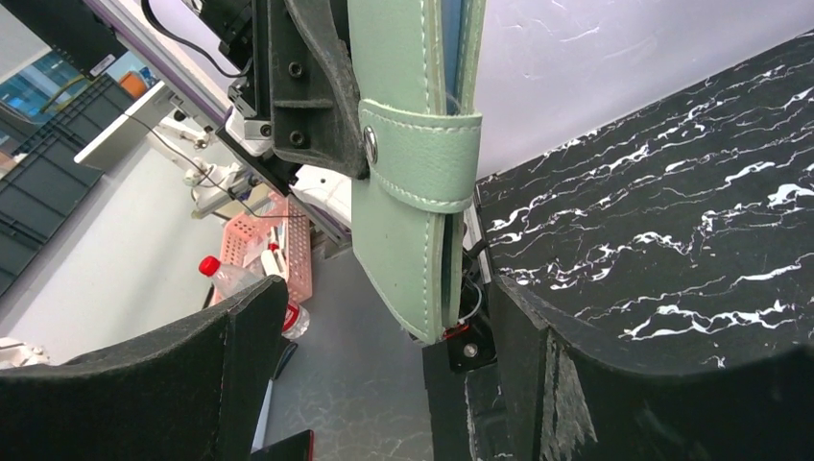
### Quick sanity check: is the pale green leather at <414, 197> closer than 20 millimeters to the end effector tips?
no

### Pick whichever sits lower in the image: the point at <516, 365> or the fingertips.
the point at <516, 365>

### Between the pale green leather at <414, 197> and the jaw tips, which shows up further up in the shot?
the pale green leather at <414, 197>

